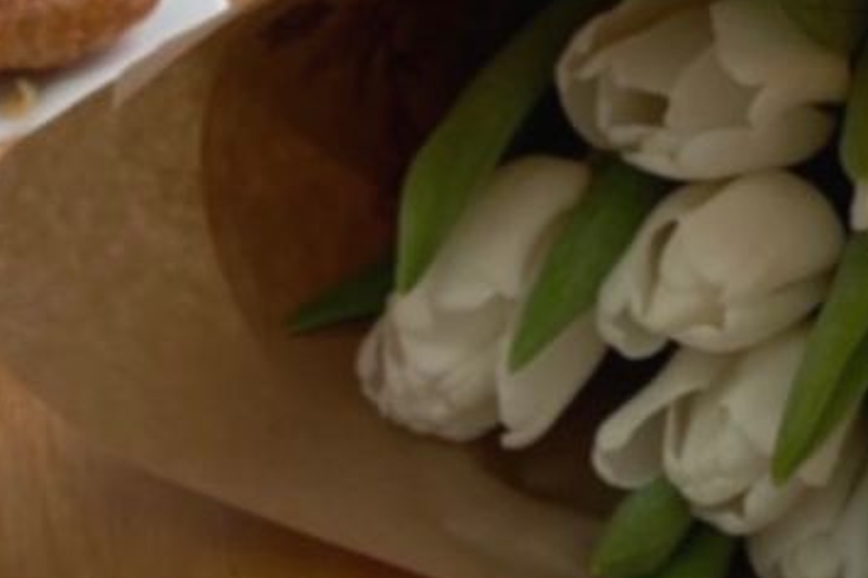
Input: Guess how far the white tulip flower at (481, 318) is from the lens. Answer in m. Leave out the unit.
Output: 0.791
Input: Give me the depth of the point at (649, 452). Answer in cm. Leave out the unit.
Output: 78.3
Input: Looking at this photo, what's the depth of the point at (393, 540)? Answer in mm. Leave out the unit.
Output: 803
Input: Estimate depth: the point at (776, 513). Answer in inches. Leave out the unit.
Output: 30.4
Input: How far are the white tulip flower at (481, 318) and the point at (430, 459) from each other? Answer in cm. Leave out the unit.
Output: 3.8
